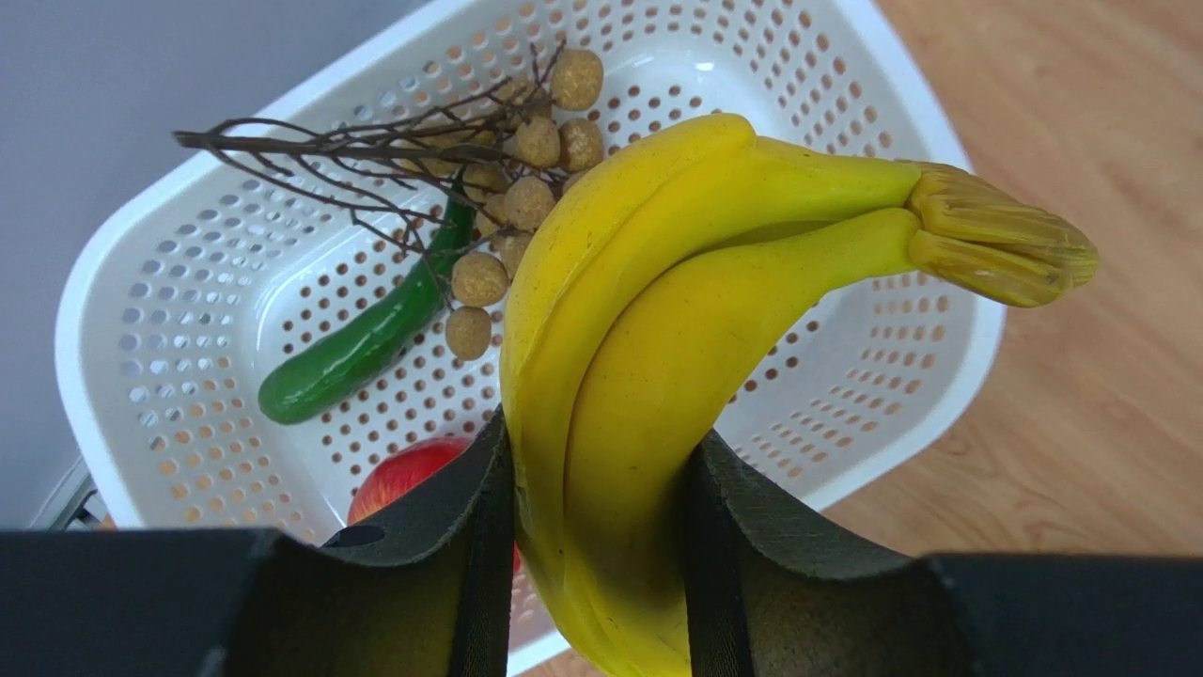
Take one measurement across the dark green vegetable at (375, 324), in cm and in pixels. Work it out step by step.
Actual size: about 13.6 cm
Opposite edges: (277, 421), (472, 231)
Size in pixels = sqrt((472 - 277)^2 + (421 - 231)^2) = 272 px
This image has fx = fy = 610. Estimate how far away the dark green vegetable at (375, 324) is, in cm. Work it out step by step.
Depth = focal length * actual size / size in pixels = 610 * 13.6 / 272 = 30.5 cm
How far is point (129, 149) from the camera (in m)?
0.28
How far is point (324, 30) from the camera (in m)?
0.32
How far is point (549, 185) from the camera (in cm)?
29.7
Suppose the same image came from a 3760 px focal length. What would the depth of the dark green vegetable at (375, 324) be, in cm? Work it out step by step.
Depth = focal length * actual size / size in pixels = 3760 * 13.6 / 272 = 188.0 cm
